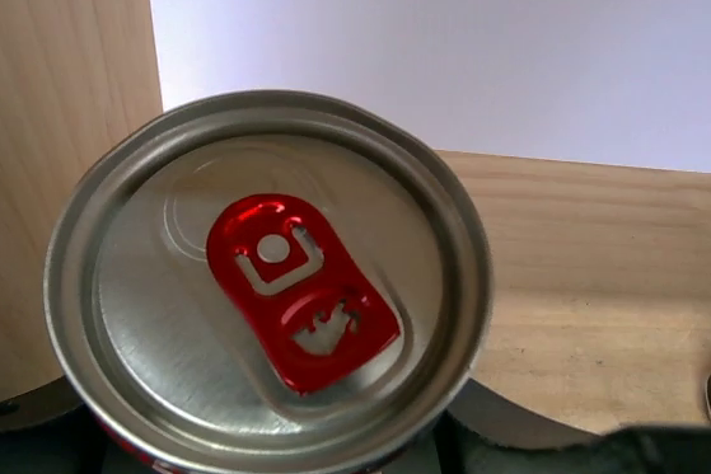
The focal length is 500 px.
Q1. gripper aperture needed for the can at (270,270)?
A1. Probably around 6.7 centimeters.

